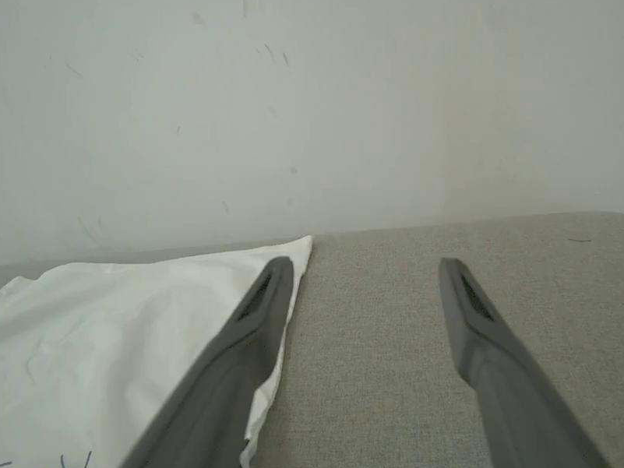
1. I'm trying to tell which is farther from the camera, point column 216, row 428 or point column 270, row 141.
point column 270, row 141
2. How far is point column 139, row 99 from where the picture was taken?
0.559 m
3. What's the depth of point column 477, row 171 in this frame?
0.521 m
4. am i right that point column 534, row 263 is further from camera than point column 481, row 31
no
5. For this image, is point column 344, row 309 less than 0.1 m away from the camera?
no
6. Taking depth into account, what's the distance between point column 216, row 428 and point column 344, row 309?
0.264 m
